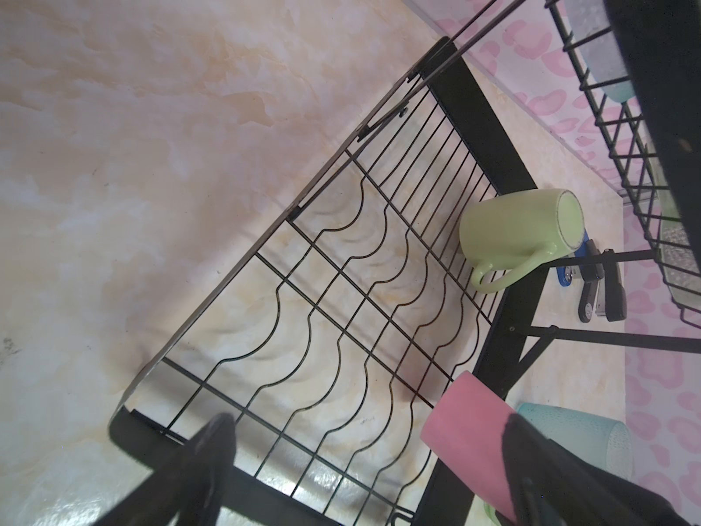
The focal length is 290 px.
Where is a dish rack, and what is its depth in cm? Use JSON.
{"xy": [325, 346], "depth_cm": 27.5}
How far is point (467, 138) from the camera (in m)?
0.38
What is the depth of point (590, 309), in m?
0.56
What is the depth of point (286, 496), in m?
0.24
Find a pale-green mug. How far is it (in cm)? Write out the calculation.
Pixel: (521, 229)
Edges: (509, 194), (533, 269)
Size in the image = sqrt((533 - 509)^2 + (269 - 194)^2) = 79 px
Actual size ≈ 8.0 cm
Distance from the camera = focal length * actual size / size in the image = 290 * 8.0 / 79 = 29.4 cm
